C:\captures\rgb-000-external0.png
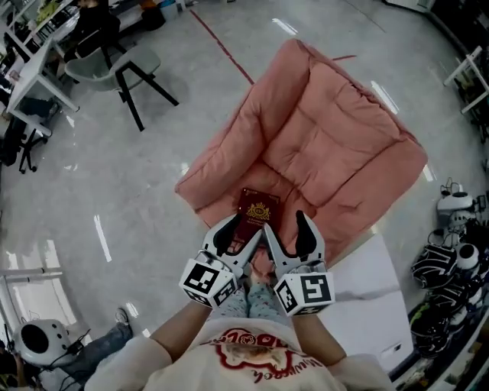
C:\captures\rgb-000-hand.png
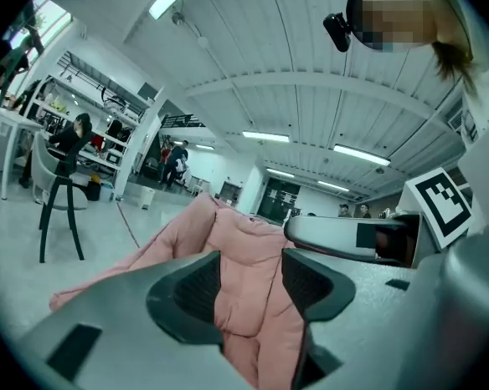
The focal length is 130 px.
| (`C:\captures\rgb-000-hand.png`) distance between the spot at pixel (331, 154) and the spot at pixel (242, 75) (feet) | 9.4 |
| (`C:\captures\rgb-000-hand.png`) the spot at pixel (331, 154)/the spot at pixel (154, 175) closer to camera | spot at pixel (331, 154) |
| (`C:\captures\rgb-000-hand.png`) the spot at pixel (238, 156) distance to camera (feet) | 15.8 |
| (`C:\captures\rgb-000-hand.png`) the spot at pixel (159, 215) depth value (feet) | 7.5 |
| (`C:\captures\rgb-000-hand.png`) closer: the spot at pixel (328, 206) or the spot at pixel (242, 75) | spot at pixel (242, 75) |
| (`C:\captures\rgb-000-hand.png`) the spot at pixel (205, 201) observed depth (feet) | 2.0 |
